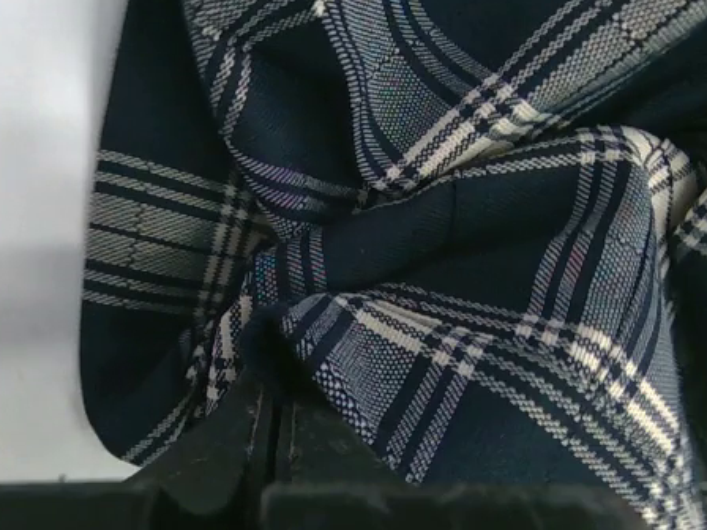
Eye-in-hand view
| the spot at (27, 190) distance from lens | 6 inches. |
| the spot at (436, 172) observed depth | 6 inches. |
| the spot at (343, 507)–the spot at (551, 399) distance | 4 inches. |
